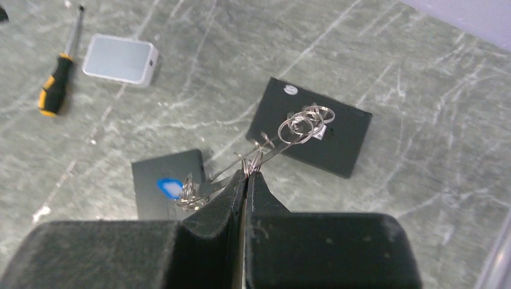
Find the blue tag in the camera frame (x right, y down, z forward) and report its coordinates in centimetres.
(-12.9, 6.0, 37.3)
